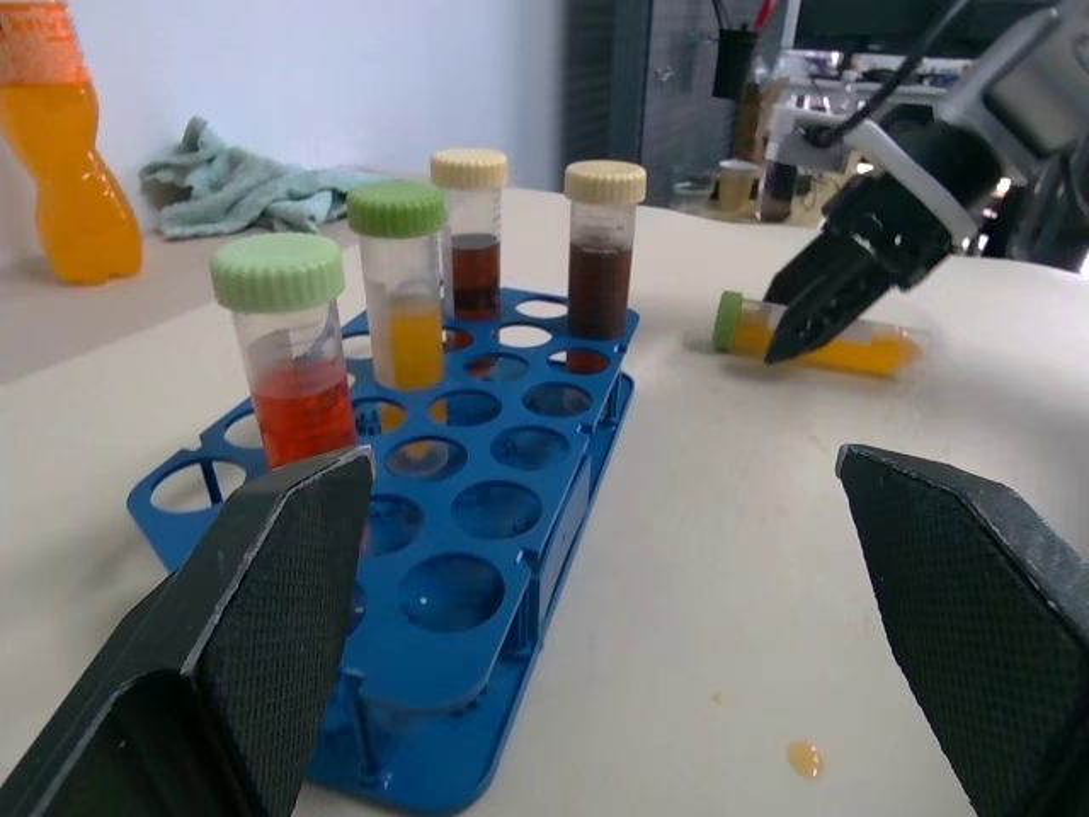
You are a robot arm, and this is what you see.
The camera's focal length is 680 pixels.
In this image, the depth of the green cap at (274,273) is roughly 17.3 cm.
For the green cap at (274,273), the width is 3.3 cm.
